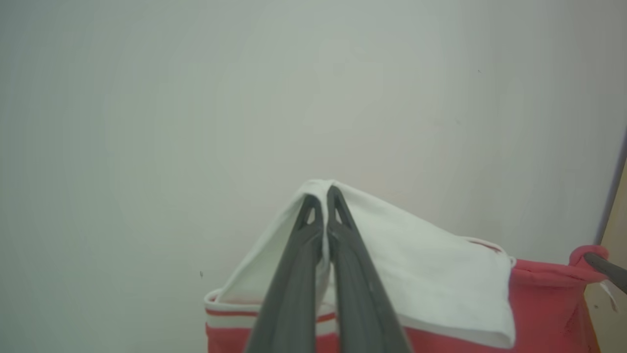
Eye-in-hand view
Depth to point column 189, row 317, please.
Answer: 0.323 metres
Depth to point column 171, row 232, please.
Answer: 0.301 metres
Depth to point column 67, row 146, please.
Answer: 0.247 metres
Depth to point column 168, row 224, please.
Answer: 0.298 metres
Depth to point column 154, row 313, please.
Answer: 0.306 metres
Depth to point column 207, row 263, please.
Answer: 0.323 metres
